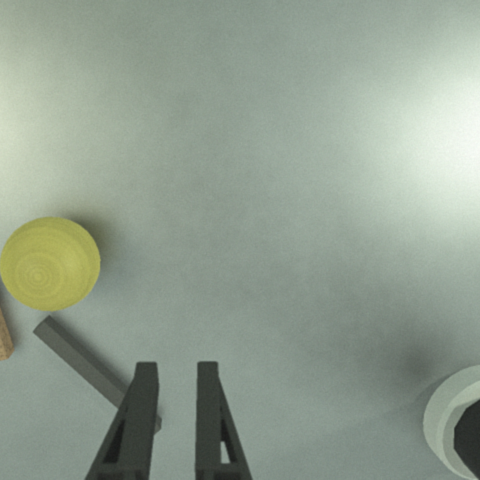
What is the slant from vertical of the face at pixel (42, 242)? 51°.
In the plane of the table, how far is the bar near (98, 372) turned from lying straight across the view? 49°.
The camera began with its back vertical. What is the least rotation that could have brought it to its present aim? 75°.
